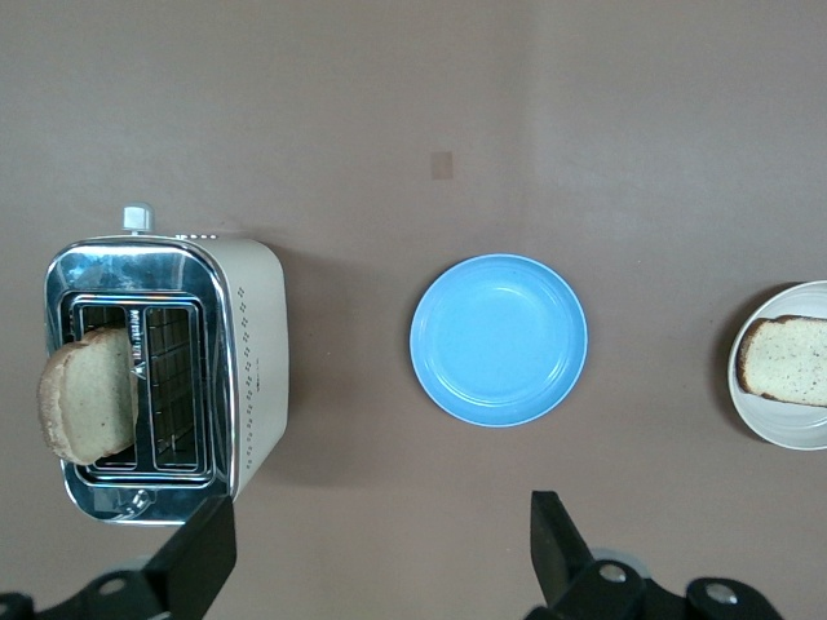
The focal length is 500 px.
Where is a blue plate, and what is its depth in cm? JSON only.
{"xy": [498, 330], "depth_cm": 57.6}
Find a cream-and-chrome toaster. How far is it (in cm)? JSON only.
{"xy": [197, 300], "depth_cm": 39.6}
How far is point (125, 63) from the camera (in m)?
0.540
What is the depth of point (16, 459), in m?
0.614
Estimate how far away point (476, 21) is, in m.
0.529
